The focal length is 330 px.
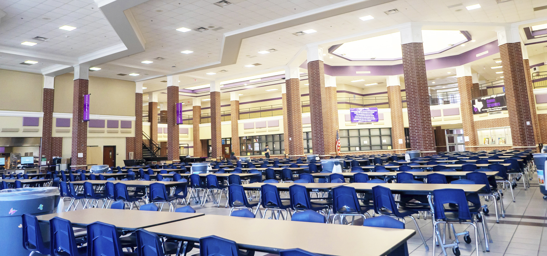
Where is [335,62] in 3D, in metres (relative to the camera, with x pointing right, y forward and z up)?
(3.69, 19.67, 3.89)

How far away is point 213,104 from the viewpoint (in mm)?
21625

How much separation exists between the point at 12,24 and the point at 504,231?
14.1 metres

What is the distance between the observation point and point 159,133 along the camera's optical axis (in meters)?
26.1

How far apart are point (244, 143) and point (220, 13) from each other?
15810mm

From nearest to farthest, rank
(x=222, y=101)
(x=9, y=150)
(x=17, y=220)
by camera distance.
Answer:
(x=17, y=220) < (x=9, y=150) < (x=222, y=101)

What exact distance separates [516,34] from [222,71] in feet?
47.6

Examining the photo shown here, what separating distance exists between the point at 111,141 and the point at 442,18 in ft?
59.8

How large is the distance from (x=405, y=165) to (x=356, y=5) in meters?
5.29

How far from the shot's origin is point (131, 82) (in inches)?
809

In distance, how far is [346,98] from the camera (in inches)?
951

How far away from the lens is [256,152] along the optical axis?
82.8 ft

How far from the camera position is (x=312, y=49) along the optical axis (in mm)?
15273

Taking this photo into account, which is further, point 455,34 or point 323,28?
point 455,34

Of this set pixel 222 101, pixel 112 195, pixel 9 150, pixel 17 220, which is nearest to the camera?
pixel 17 220

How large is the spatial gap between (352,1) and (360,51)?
985 cm

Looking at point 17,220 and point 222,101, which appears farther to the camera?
point 222,101

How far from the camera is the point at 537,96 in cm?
1825

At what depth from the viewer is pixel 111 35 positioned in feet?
39.9

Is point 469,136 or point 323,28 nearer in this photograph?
point 323,28

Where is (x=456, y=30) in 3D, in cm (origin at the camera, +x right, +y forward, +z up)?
(894, 1617, 474)

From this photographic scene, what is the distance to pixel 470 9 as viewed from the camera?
486 inches

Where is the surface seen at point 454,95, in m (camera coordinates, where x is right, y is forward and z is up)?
(13.16, 24.17, 2.36)
